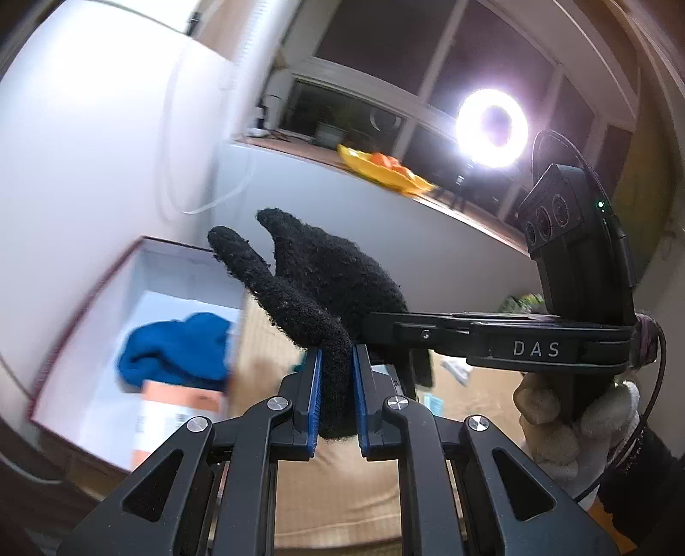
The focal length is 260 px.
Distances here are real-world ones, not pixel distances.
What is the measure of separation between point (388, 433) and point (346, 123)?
4.247 feet

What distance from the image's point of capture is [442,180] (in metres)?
1.380

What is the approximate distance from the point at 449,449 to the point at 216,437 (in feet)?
0.227

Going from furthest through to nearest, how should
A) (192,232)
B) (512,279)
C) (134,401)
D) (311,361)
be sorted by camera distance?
1. (512,279)
2. (192,232)
3. (134,401)
4. (311,361)

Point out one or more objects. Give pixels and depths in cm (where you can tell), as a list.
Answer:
- blue cloth (180, 347): 26.7 cm
- open box (107, 308)
- black knit glove (317, 282): 16.0 cm
- ring light (492, 128)

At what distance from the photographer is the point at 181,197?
0.429 metres

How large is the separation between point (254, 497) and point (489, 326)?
0.340 ft

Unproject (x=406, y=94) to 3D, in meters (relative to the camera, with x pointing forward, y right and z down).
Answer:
(1.072, 0.358, -0.984)

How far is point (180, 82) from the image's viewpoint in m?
0.244

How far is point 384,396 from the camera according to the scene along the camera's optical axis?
3.30 inches

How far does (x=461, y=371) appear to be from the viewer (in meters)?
0.442

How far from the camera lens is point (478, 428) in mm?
61

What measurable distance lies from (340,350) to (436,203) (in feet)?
2.514

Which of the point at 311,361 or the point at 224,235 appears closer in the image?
the point at 311,361

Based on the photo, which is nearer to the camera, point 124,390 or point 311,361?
point 311,361

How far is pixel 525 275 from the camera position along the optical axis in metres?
0.876

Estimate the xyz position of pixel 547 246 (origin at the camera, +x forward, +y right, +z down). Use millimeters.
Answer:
(126, 133, -24)

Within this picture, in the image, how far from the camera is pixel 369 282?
0.176m
